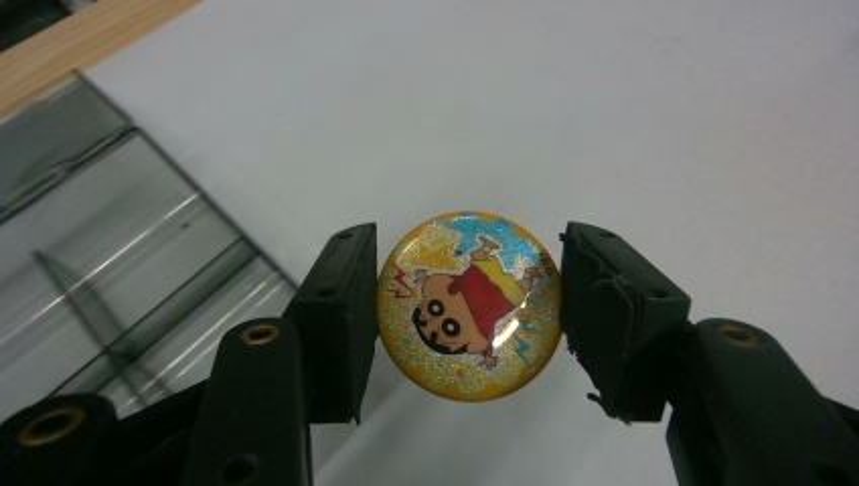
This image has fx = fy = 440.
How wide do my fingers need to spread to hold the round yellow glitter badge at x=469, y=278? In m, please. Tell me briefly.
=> Probably around 0.037 m.
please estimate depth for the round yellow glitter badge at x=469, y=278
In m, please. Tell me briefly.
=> The camera is 0.091 m from the round yellow glitter badge at x=469, y=278.
